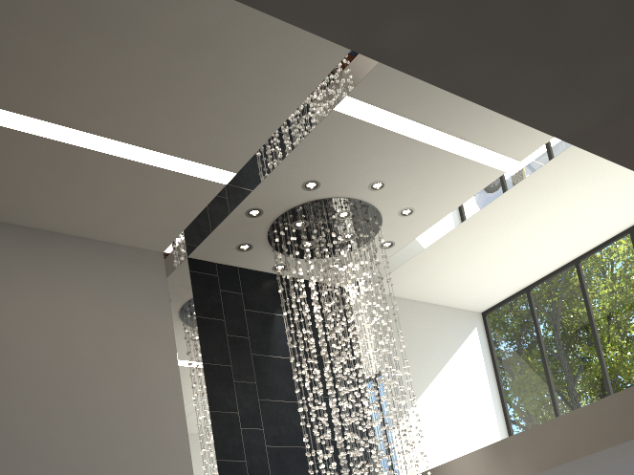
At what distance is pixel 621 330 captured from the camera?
34.8 feet

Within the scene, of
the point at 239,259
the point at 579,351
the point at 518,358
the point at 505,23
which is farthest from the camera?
the point at 518,358

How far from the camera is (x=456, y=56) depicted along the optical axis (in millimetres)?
2495

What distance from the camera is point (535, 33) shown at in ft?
8.08

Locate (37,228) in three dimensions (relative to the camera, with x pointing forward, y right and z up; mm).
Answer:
(8818, -2795, 47)

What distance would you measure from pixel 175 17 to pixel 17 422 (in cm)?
374

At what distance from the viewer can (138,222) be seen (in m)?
8.99

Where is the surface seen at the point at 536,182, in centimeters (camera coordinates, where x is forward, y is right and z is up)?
(952, 243, 59)

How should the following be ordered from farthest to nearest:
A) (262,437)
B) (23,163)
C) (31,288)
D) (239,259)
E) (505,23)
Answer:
1. (239,259)
2. (262,437)
3. (31,288)
4. (23,163)
5. (505,23)

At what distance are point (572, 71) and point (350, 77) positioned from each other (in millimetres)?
5048

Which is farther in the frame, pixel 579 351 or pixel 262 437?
pixel 579 351

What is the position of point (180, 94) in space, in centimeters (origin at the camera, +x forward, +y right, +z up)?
(744, -111, 111)

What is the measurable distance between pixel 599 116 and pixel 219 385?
22.6 feet

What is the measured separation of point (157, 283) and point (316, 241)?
1.79 m

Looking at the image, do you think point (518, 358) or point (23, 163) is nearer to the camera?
point (23, 163)

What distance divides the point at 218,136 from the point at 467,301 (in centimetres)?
543

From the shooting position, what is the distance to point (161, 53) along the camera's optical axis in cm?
703

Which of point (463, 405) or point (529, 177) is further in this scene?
point (463, 405)

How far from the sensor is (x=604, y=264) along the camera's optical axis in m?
11.1

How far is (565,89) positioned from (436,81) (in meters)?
0.43

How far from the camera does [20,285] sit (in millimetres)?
8375

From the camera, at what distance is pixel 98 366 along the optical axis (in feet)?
27.6

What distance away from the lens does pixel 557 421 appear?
8331 mm
